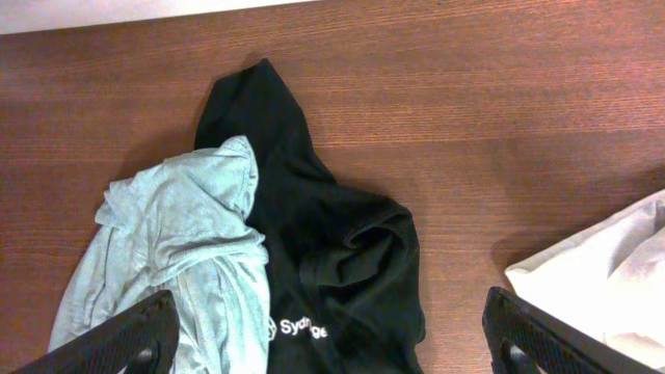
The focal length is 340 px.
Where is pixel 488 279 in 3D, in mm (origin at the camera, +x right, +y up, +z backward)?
(139, -83, -301)

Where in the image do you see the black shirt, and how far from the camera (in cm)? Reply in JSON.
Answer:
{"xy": [311, 229], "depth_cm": 30.6}

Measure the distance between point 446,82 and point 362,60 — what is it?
0.082 metres

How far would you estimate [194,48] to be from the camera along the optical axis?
34.4cm

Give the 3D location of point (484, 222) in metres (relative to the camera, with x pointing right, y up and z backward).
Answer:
(0.136, -0.032, -0.304)

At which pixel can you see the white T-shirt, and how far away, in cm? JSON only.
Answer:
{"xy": [613, 271], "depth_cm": 28.8}

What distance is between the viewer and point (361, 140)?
320 millimetres

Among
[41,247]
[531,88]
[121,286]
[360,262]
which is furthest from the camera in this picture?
[41,247]

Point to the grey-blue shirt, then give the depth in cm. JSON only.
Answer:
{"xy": [178, 249], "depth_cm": 29.5}

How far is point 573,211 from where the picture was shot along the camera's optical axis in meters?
0.296

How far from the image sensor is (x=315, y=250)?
296mm

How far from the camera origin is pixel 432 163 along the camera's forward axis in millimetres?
311

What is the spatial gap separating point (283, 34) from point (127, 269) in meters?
0.279

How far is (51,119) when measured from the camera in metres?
0.359

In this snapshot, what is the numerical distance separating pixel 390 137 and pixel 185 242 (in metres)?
0.207

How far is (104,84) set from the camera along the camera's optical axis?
354 mm

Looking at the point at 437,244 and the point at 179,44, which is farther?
the point at 179,44

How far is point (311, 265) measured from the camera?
0.912ft

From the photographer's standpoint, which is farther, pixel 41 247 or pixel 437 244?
pixel 41 247

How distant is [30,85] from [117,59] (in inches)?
4.18
